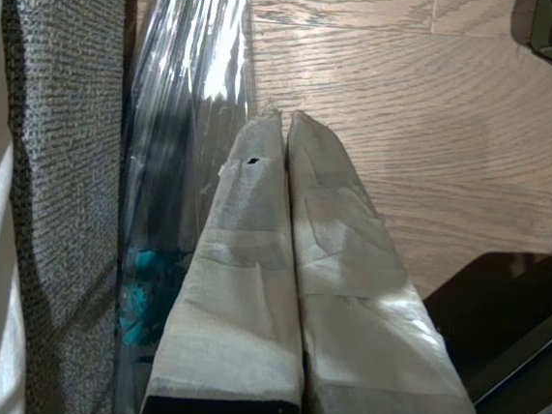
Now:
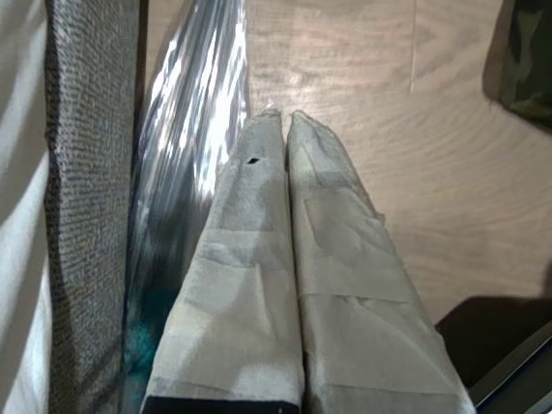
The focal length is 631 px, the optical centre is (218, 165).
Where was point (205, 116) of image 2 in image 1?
[203, 62]
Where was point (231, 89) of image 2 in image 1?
[232, 31]
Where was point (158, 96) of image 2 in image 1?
[151, 39]
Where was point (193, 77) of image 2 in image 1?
[190, 19]
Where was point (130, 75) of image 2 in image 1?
[116, 23]
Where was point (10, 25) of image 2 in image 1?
out of view
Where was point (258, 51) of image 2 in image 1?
out of view
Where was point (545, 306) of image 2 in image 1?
out of view
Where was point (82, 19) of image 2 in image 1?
out of view
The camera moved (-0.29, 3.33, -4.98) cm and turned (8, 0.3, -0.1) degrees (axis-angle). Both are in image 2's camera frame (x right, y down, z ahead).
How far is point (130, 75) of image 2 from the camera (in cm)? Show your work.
Match in image 1: (116, 23)
Lens distortion: small
With the camera's turn undone = (116, 23) rotated by (-8, -0.3, 0.1) degrees = (115, 113)
Parallax in y = 113 - 75 = 38 px
Pixels from centre = 113 - 165 = -52 px
Depth = (focal length * move down - pixels from centre * move ahead) / parallax = (631 * 3.33 - (-52) * (-4.98)) / 38 = (2101.23 - 258.96) / 38 = 1842.27 / 38 = 48.5 cm
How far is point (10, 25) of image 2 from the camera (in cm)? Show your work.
Match in image 1: out of view, so can't triangulate
Estimated depth ~ 24.5 cm
